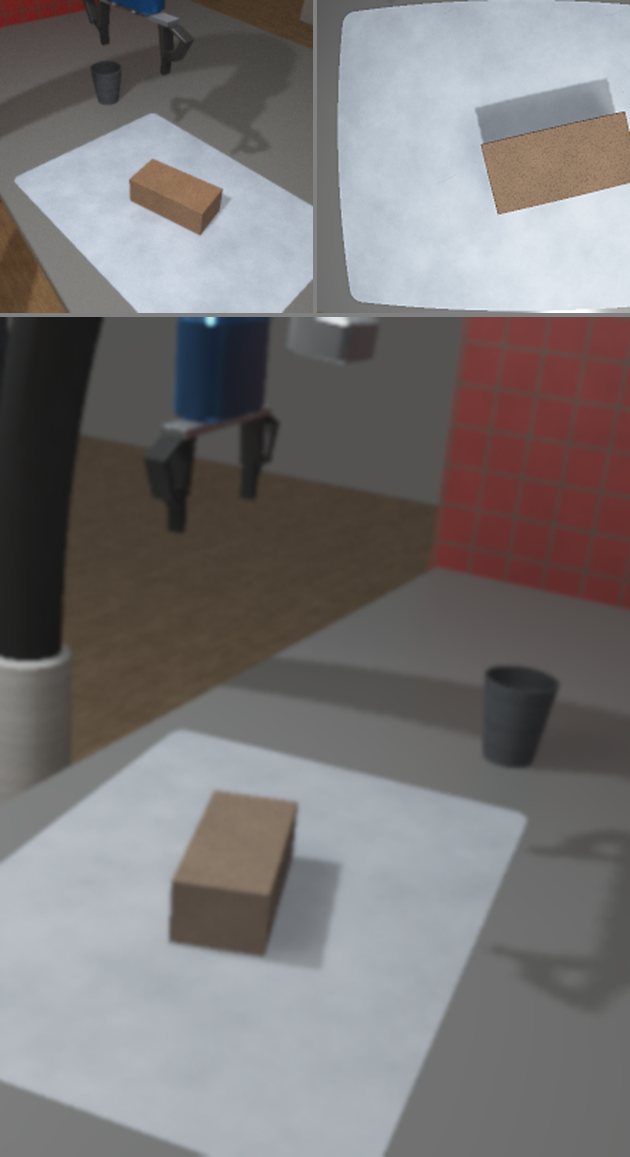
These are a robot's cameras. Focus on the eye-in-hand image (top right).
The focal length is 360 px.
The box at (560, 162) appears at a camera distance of 30.9cm.
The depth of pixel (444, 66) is 36.8cm.
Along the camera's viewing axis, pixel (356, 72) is 38.2cm out.
